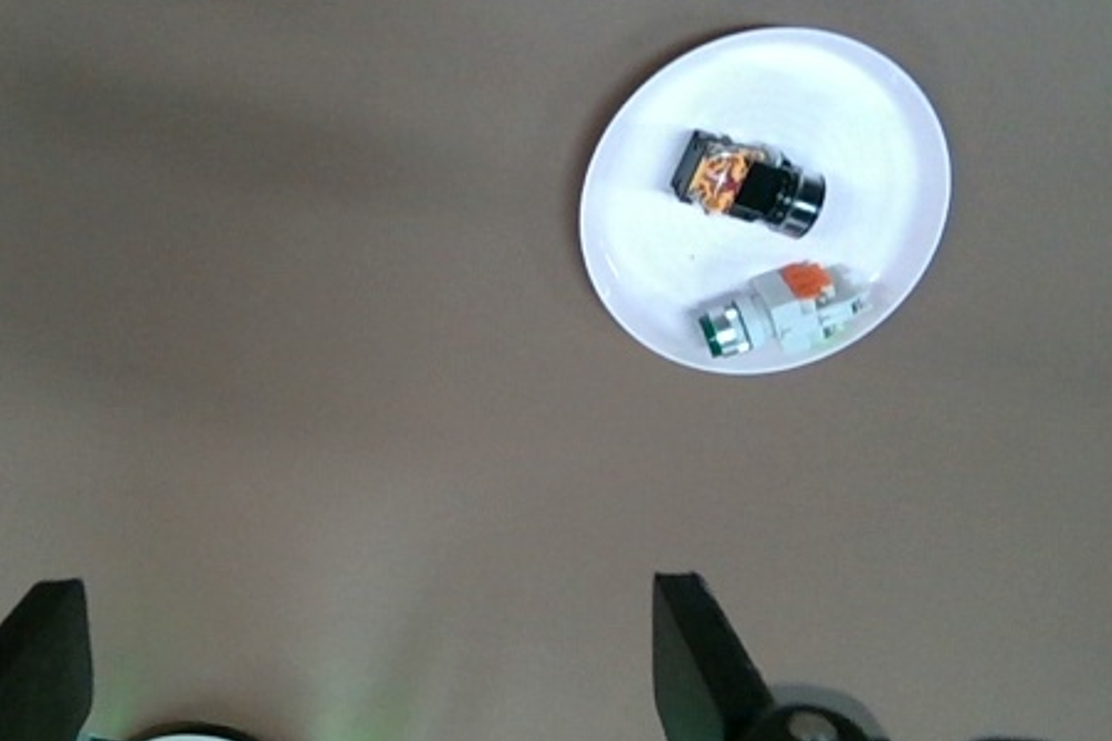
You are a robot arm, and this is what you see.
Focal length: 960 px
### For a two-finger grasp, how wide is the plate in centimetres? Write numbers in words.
Nineteen centimetres

